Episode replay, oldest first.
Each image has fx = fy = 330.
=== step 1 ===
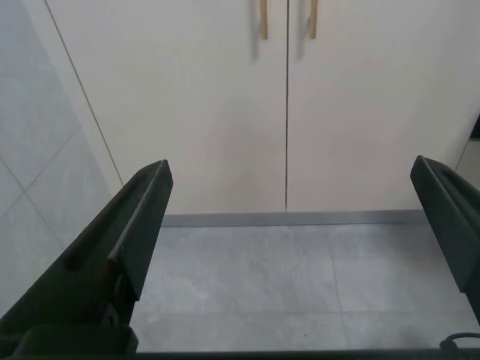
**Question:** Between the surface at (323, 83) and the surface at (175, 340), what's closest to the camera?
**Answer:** The surface at (323, 83)

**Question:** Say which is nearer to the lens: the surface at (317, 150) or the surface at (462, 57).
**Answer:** The surface at (462, 57)

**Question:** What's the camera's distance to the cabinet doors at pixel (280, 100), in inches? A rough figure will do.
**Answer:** 26 inches

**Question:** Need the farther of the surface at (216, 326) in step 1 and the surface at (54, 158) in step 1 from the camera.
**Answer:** The surface at (216, 326) in step 1

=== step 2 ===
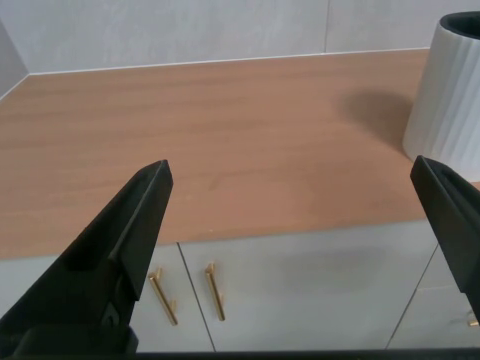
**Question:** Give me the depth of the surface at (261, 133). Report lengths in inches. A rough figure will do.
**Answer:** 23 inches

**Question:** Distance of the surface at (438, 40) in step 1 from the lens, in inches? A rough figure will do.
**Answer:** 22 inches

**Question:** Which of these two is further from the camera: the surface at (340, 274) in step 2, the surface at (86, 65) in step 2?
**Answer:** The surface at (86, 65) in step 2

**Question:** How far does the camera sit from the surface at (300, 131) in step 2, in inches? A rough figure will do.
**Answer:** 23 inches

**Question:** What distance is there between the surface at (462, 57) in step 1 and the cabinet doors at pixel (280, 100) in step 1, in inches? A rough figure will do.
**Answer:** 14 inches

